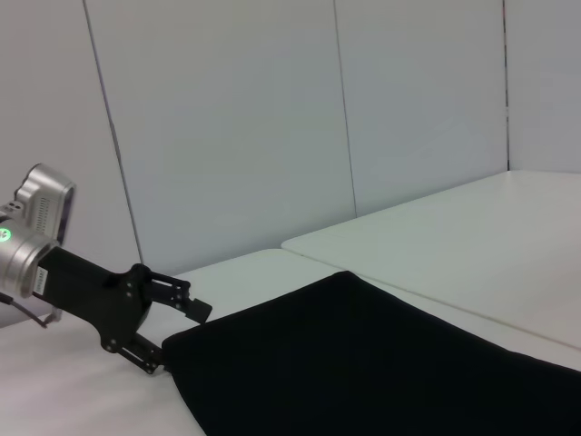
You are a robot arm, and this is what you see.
Can you measure point 66,14 to point 322,262 (meters)?
I'd say 0.462 m.

Which is closer to the camera if you compare point 332,351 and point 554,234?
The closer one is point 332,351.

Distance of point 241,259 from the lens (meters)?
Its depth is about 0.846 m.

In terms of depth, which comes first from the camera: point 193,238 or point 66,14?
Point 66,14 is the nearer one.

What's farther from the viewpoint: point 322,262 or point 490,56?
point 490,56

